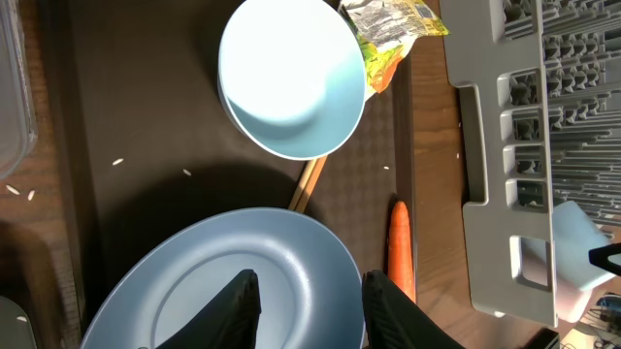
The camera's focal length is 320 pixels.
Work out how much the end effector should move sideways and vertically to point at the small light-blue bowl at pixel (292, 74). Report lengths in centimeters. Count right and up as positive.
(-1.7, 3.1)

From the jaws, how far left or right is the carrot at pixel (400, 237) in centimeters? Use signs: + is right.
9.2

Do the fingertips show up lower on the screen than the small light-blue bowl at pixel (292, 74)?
yes

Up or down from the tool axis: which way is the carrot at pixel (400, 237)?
down

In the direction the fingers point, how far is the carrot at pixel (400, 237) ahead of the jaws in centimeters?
19.9

